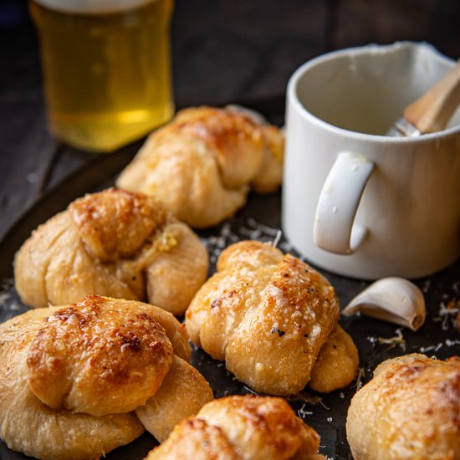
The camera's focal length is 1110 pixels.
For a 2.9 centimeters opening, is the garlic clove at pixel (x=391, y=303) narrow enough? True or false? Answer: True.
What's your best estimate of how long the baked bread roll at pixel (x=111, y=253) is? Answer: 7.1 centimeters.
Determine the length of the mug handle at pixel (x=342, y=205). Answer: 3.7 centimeters.
